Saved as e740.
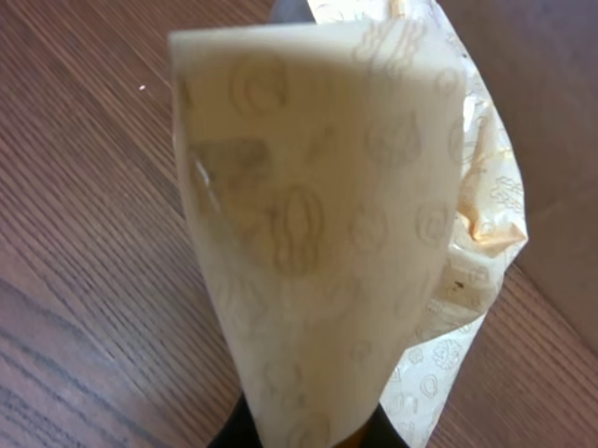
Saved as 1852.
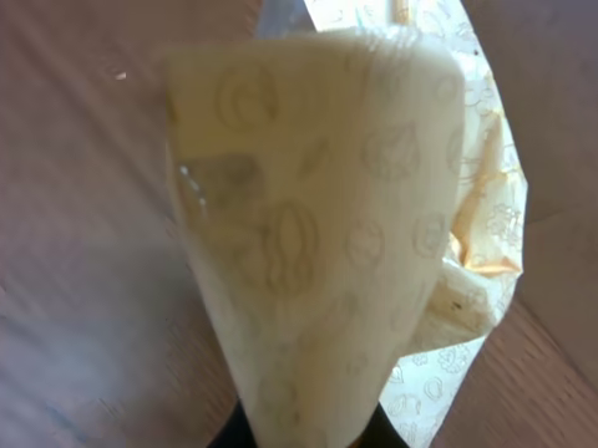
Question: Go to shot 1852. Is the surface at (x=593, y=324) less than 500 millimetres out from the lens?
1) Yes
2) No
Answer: 1) Yes

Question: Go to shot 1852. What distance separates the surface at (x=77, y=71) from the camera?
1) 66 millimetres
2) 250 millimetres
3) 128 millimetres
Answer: 2) 250 millimetres

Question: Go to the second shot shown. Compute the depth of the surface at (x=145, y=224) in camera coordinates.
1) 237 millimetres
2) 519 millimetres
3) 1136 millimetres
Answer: 1) 237 millimetres

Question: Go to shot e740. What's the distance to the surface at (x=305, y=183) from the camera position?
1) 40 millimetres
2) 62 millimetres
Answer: 2) 62 millimetres

